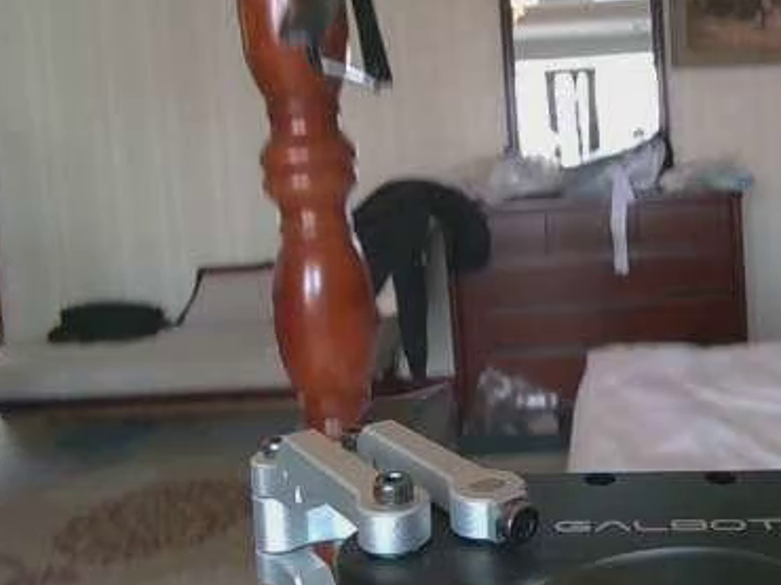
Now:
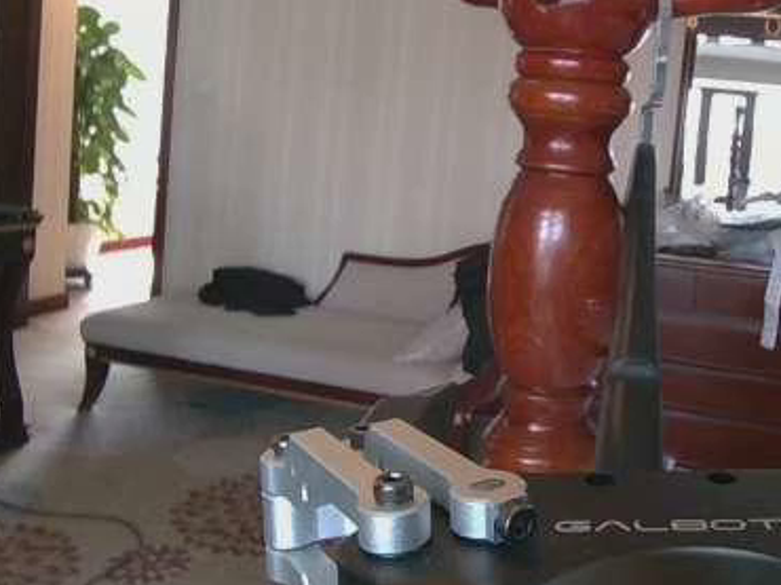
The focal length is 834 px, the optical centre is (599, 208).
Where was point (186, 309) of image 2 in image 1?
[36, 353]
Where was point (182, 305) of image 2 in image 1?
[31, 350]
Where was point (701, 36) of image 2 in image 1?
[515, 2]
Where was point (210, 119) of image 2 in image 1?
[28, 158]
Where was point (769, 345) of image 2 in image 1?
[623, 269]
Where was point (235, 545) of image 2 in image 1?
[127, 553]
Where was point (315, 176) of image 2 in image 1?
[154, 197]
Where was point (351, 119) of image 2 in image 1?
[181, 133]
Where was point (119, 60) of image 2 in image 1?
out of view
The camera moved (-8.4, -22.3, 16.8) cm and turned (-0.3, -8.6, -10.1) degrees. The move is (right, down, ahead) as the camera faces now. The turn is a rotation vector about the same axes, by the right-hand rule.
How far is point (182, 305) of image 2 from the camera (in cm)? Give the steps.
In image 1: (31, 350)
Lens distortion: small
With the camera's turn undone = (31, 350) rotated by (0.3, 8.6, 10.1) degrees = (184, 251)
Disparity in y = 251 - 305 = -54 px
Pixels from centre = 251 - 208 = 43 px
Depth = (focal length * move down - pixels from centre * move ahead) / disparity = (834 * (-22.3) - 43 * 16.8) / (-54) = (-18598.2 - 722.4) / (-54) = -19320.6 / (-54) = 357.8 cm
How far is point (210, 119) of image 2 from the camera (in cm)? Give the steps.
In image 1: (28, 158)
Lens distortion: small
With the camera's turn undone = (28, 158) rotated by (0.3, 8.6, 10.1) degrees = (211, 77)
Disparity in y = 77 - 119 = -42 px
Pixels from centre = 77 - 208 = -131 px
Depth = (focal length * move down - pixels from centre * move ahead) / disparity = (834 * (-22.3) - (-131) * 16.8) / (-42) = (-18598.2 - (-2200.8)) / (-42) = -16397.4 / (-42) = 390.4 cm
